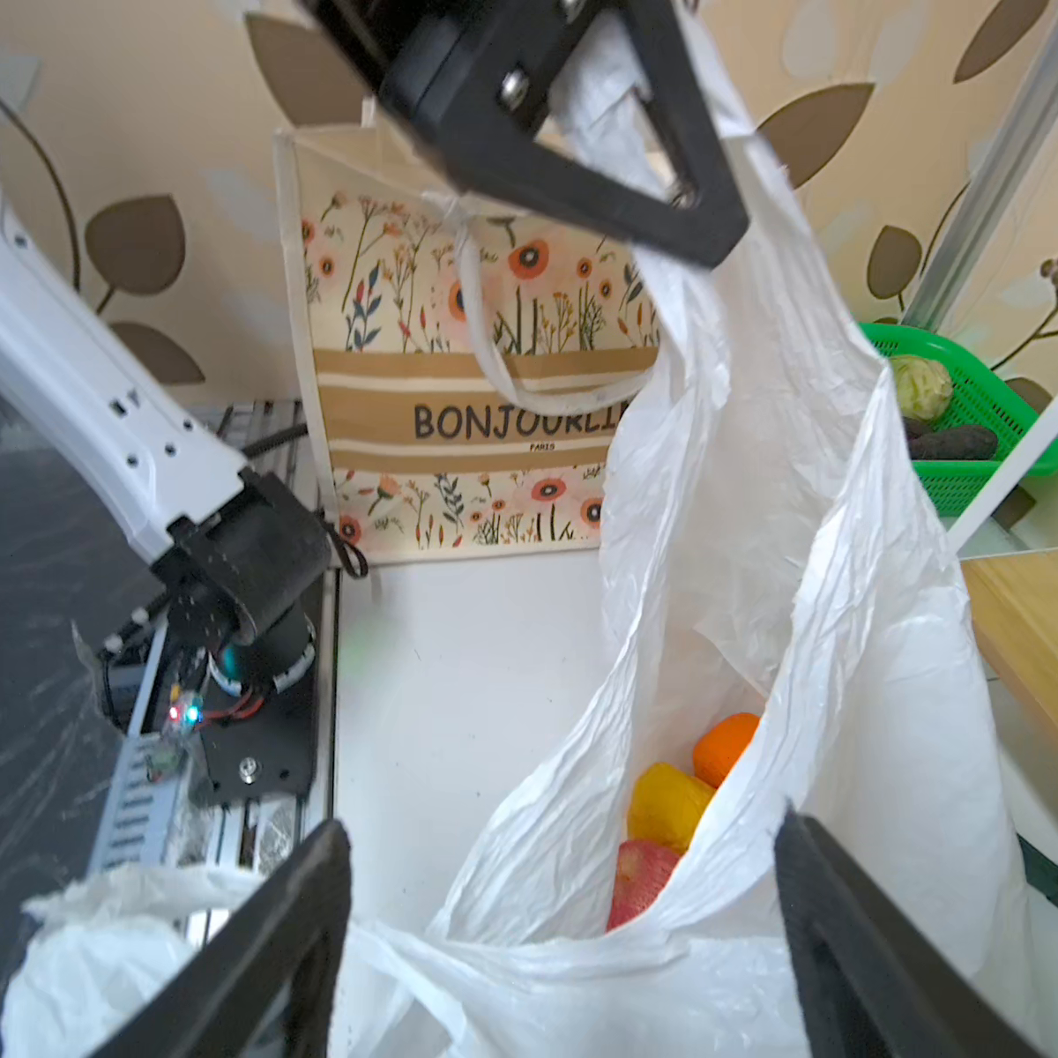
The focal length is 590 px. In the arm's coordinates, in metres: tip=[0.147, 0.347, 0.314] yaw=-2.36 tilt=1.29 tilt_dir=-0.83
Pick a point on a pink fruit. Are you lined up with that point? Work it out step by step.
Pink fruit: pixel (647, 861)
Spot straight below the gripper: (505, 1011)
Error right in the image ≈ 0.075 m
Error up in the image ≈ 0.074 m
Image right, in the arm's axes = (cos(yaw), sin(yaw)) = (cos(-2.36), sin(-2.36)) = (-0.710, -0.704)
Image up, in the arm's axes = (-sin(yaw), cos(yaw)) = (0.704, -0.710)
Move = error right * image right + error up * image up = 0.075 * (-0.710, -0.704) + 0.074 * (0.704, -0.710) = (-0.001, -0.105) m
New position = tip + move = (0.147, 0.347) + (-0.001, -0.105) = (0.146, 0.242) m
Distance to move = sqrt((-0.001)^2 + (-0.105)^2) = 0.105 m
Lined up (within 0.02 m)? 0.105 >= 0.02, so no
